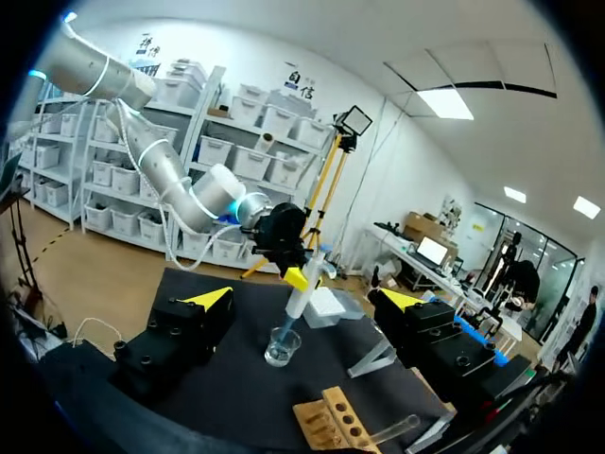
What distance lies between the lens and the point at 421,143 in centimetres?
280.8

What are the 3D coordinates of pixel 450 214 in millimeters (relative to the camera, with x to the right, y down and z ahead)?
(3368, -152, 3786)

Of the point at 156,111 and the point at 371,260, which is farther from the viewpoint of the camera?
the point at 371,260

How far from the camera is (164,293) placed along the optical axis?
413mm

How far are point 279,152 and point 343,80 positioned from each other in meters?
1.45

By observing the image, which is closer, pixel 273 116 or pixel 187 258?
pixel 273 116

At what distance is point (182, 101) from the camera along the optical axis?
1241mm

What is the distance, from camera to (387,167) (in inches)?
106.81

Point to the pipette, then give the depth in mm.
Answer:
(299,300), 320 mm

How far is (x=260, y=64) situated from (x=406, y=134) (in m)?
2.32

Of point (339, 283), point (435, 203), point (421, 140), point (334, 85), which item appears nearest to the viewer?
point (334, 85)

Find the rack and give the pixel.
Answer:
[332,417]

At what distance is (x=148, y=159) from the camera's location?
1.089ft

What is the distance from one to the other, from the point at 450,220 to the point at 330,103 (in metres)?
3.88

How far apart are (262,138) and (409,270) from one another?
2972mm

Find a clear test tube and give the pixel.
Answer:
[397, 430]

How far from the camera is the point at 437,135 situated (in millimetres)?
2700

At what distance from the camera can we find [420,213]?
3.31m

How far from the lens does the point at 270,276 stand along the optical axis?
2.05m

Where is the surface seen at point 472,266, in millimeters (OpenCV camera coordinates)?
(5079, 1395, 4423)
